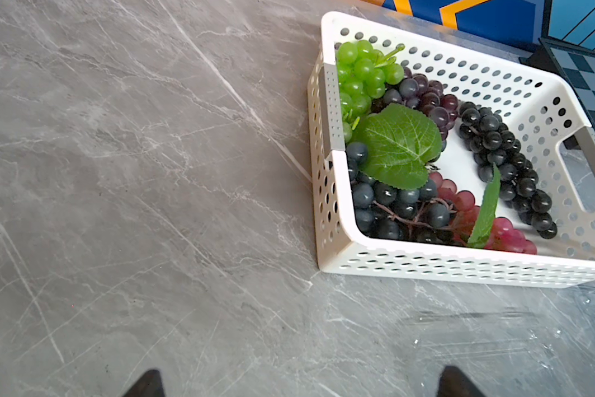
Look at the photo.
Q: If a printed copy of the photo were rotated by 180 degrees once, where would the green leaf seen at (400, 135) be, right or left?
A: left
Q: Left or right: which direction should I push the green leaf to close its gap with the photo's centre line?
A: left
